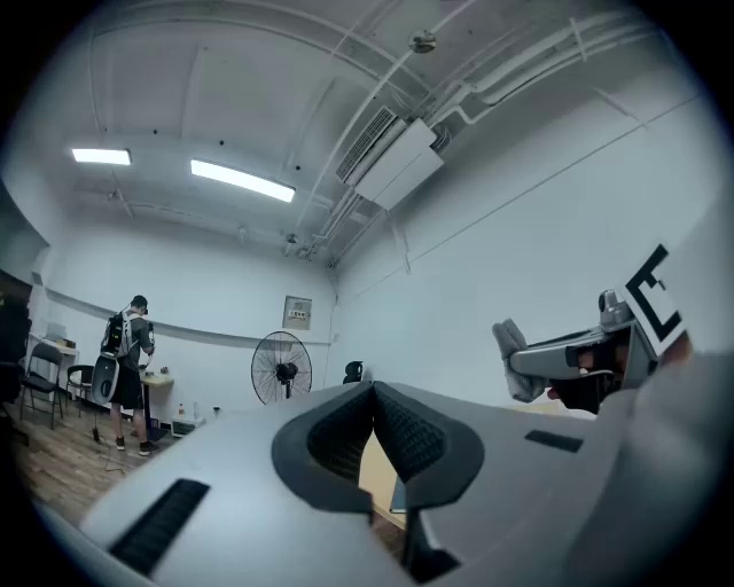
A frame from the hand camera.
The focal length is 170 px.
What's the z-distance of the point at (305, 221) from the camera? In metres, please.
2.583m.
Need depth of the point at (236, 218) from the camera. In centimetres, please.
213.0cm.
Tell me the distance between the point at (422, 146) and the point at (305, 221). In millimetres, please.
2015mm.
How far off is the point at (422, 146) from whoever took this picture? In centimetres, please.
127.3cm.
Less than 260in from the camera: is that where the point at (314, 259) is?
Yes.
